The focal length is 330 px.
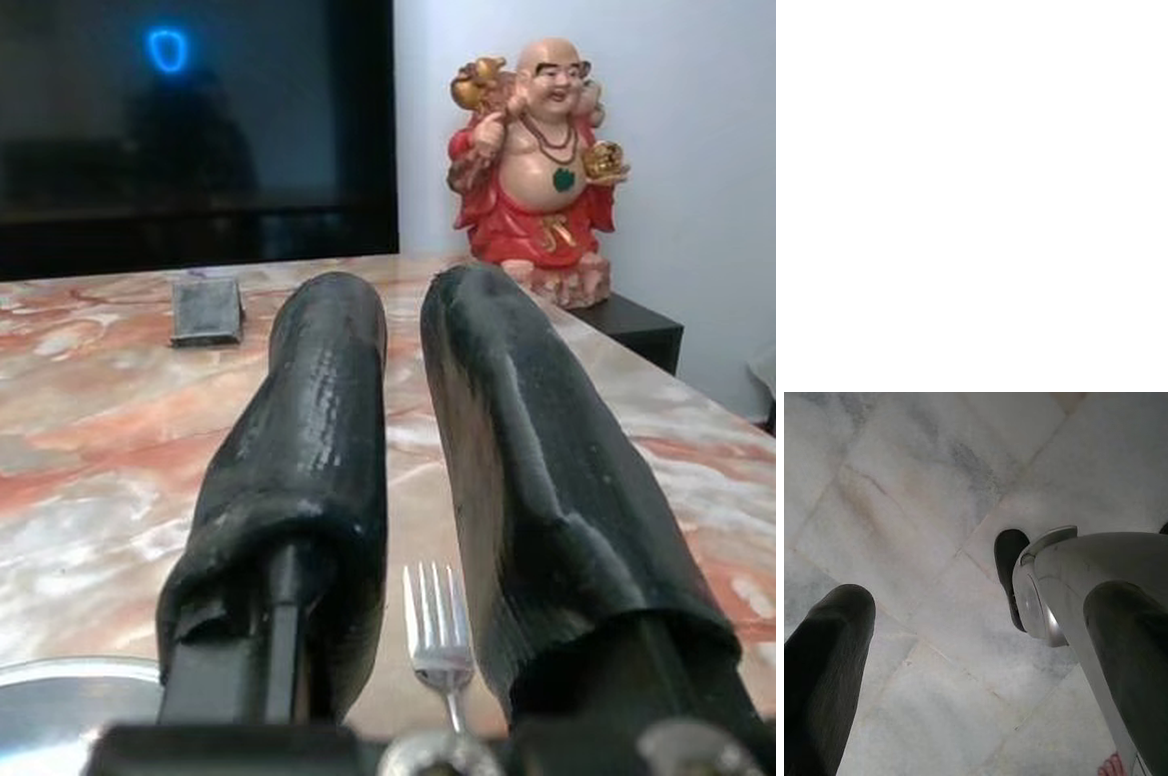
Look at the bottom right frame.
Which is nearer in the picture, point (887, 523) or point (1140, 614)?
point (1140, 614)

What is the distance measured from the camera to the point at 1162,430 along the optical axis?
549 mm

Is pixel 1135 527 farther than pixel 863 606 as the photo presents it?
Yes

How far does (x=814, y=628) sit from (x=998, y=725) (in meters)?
0.642

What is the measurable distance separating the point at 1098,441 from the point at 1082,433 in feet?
0.093

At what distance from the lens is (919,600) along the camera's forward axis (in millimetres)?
606

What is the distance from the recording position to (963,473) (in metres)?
0.564

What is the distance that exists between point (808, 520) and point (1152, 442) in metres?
0.618

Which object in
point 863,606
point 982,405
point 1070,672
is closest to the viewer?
point 863,606

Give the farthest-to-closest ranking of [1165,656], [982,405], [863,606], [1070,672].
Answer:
[1070,672] → [982,405] → [863,606] → [1165,656]

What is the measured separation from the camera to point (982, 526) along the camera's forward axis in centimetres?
57.8

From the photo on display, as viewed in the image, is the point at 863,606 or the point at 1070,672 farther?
the point at 1070,672

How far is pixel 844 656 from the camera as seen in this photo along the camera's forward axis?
0.233 feet

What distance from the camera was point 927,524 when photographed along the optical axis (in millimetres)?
581

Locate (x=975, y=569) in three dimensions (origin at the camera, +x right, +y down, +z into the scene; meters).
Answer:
(-0.001, -0.027, 0.593)

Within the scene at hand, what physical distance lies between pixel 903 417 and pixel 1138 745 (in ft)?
1.956

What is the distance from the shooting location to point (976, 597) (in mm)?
602

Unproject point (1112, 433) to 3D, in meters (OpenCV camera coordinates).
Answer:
(0.228, -0.251, 0.550)

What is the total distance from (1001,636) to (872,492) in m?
0.354

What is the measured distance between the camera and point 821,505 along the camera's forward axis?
0.578m

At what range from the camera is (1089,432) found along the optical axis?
0.550 m

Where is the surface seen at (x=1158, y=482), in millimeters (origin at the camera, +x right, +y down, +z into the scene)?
(309, -171, 561)

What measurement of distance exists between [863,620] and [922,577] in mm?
516
